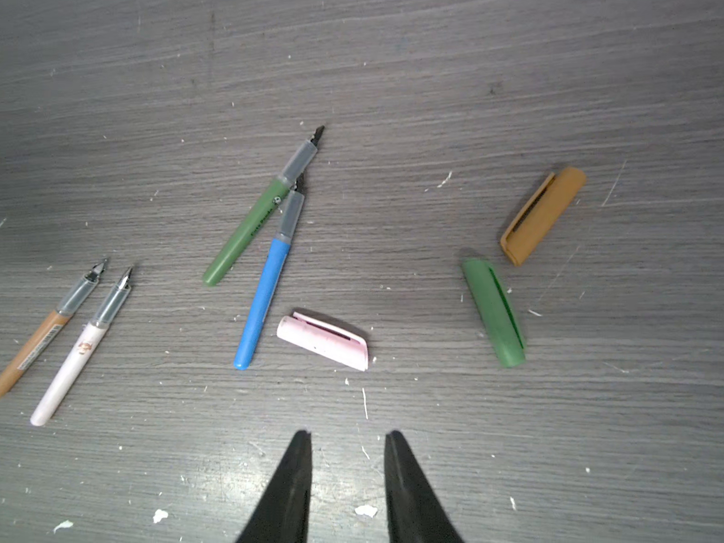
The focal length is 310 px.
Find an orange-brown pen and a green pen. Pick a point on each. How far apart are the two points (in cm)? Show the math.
Orange-brown pen: at (55, 319), depth ≈ 22.2 cm
Green pen: at (275, 193), depth ≈ 20.2 cm
Difference in the image plane ≈ 18.0 cm
Depth difference = 22.2 − 20.2 = 2.0 cm
Straight-line distance = √(difference in the image plane² + depth difference²) = √(18.0² + 2.0²) = 18.1 cm
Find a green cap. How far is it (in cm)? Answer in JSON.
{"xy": [492, 302], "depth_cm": 17.2}
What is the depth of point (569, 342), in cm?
17.3
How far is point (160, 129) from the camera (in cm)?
23.2
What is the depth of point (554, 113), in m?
0.185
